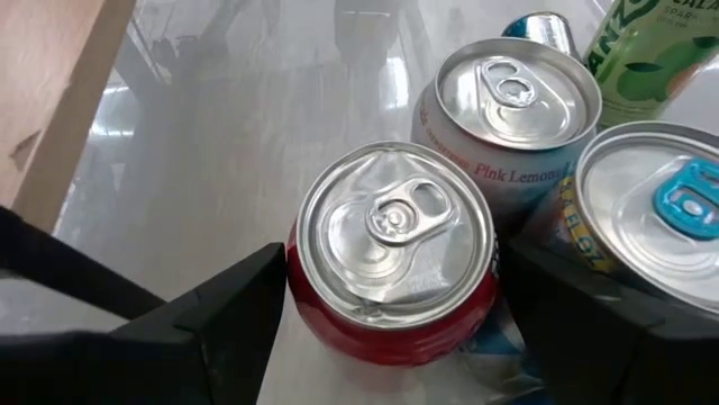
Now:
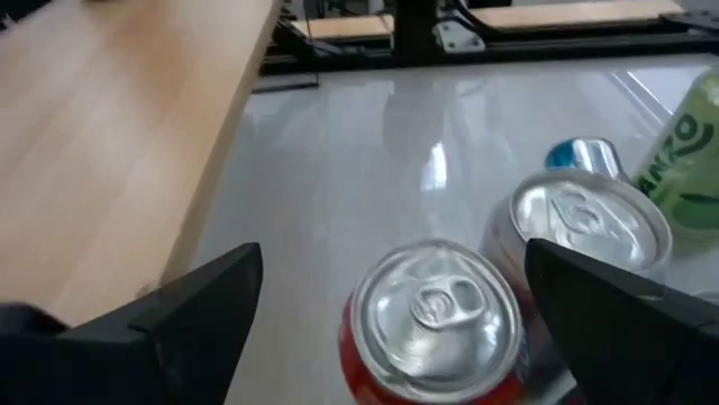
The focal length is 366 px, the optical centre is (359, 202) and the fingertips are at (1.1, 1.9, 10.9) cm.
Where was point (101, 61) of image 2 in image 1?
out of view
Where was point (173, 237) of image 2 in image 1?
[60, 89]
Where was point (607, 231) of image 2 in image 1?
[537, 100]
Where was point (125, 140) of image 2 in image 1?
out of view
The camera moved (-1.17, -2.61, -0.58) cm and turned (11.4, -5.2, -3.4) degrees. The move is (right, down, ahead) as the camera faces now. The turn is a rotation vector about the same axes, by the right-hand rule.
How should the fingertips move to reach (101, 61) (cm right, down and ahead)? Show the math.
Match in image 1: out of view, so can't triangulate
Depth ~ 21.9 cm
Right of the camera ~ -15.6 cm
Down from the camera ~ -8.6 cm
Offset = (right, down, depth) - fingertips = (-15.6, -8.6, 21.9) - (1.1, 1.9, 10.9) = (-16.7, -10.5, 11.0) cm
If I closed now, would that point be between the fingertips? no
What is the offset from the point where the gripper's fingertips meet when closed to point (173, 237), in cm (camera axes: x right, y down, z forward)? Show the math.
Match in image 1: (60, 89)
Lens distortion: small
Corrected for the turn = (60, 89) rotated by (-11.4, 5.2, 3.4) degrees = (127, 155)
Shift in y = 155 - 237 = -82 px
Pixels from centre = 155 - 202 = -47 px
Depth = (focal length * move down - pixels from centre * move ahead) / shift = (366 * (-2.61) - (-47) * (-0.58)) / (-82) = (-955.26 - 27.26) / (-82) = -982.52 / (-82) = 12.0 cm
Right of the camera = (x - centre x) * depth / focal length = (173 - 359) * 12.0 / 366 = -6.1 cm
Down from the camera = (y - centre y) * depth / focal length = (237 - 202) * 12.0 / 366 = 1.1 cm
Offset = (right, down, depth) - fingertips = (-6.1, 1.1, 12.0) - (1.1, 1.9, 10.9) = (-7.2, -0.8, 1.1) cm
If I closed now, would that point be between the fingertips? no
